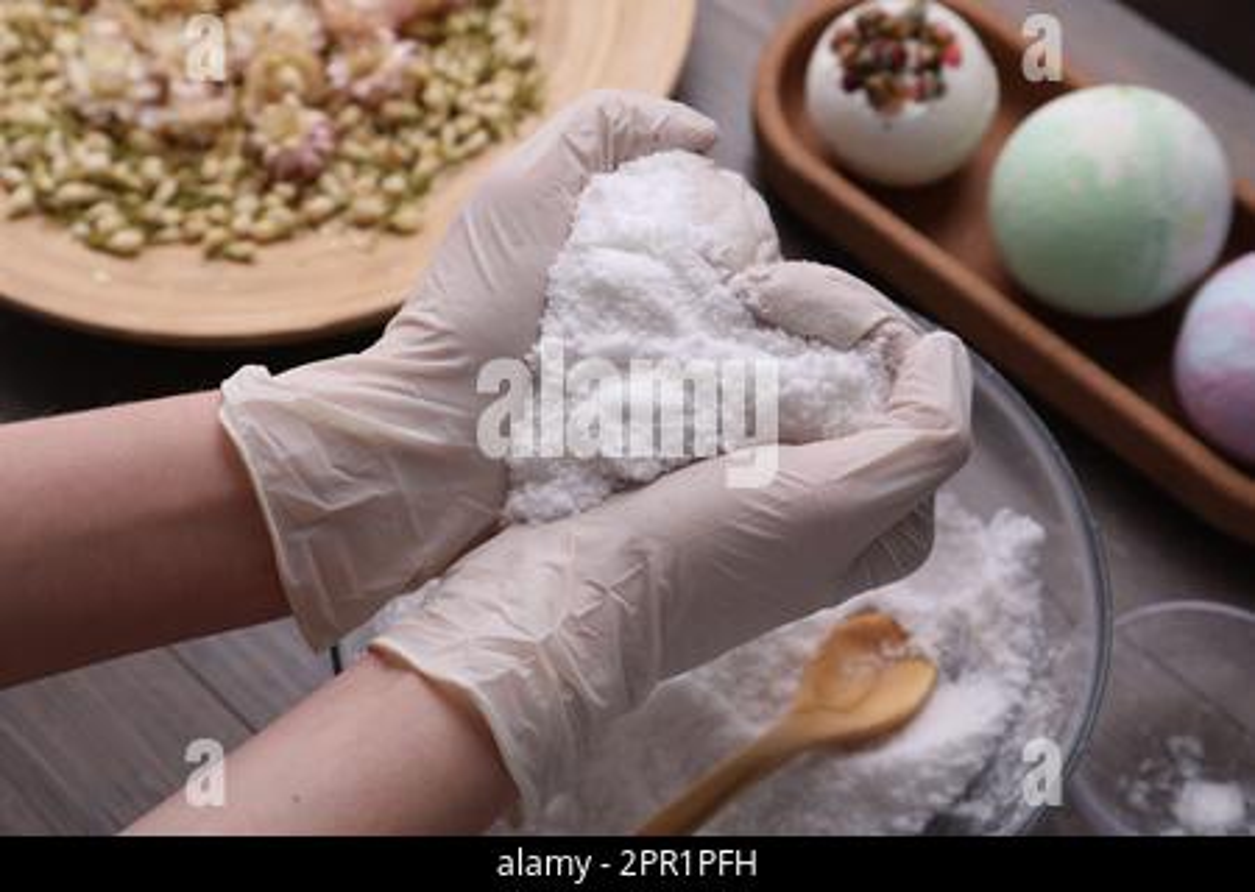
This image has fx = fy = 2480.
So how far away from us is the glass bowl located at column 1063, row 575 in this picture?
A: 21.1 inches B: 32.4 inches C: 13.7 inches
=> B
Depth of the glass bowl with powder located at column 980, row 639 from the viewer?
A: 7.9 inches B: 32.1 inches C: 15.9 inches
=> B
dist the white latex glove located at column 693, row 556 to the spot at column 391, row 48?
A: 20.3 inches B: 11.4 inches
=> B
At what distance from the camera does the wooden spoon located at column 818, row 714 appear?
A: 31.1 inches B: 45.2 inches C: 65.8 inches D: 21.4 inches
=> A
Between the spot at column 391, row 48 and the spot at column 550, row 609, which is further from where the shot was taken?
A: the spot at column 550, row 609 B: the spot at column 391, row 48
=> B
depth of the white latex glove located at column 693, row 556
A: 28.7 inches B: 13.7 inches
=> A
